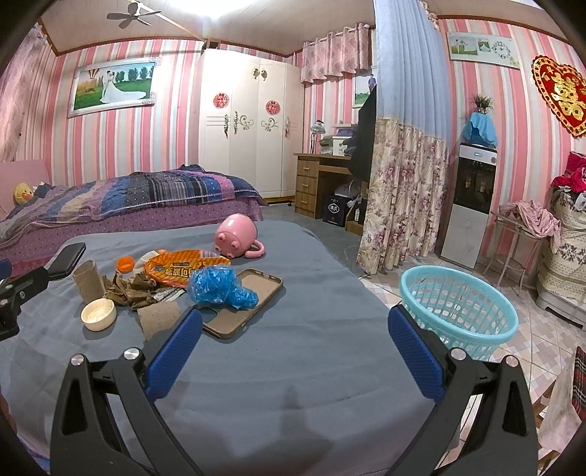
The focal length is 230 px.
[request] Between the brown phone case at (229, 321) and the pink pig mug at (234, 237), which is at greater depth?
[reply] That's the pink pig mug.
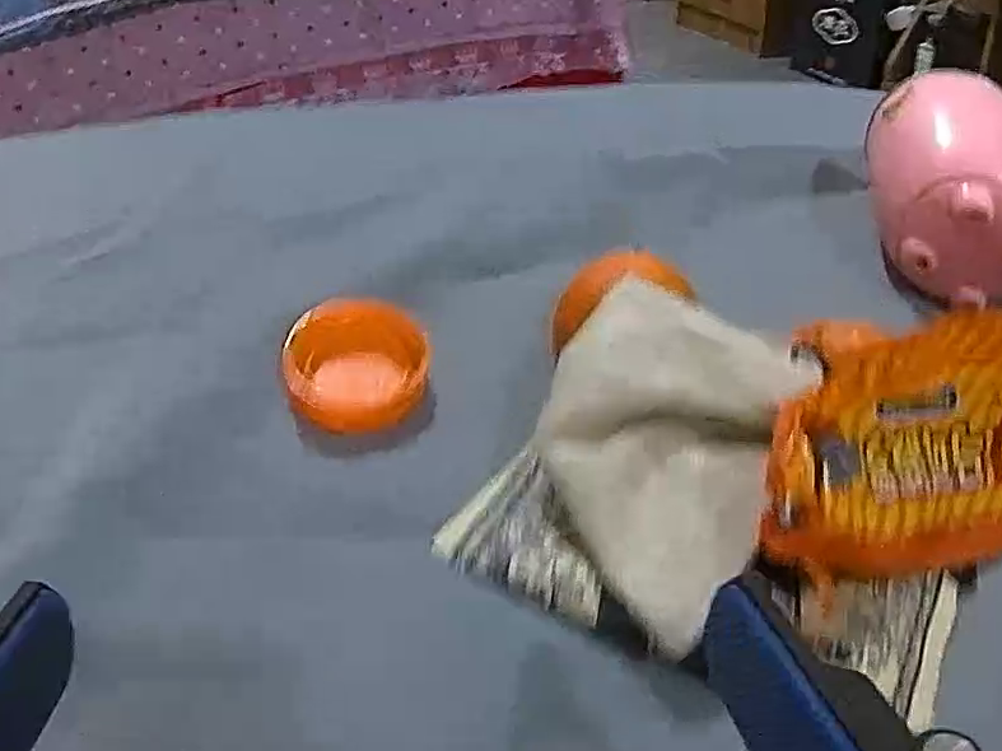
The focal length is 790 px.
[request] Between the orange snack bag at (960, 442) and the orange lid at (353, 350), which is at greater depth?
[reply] That's the orange lid.
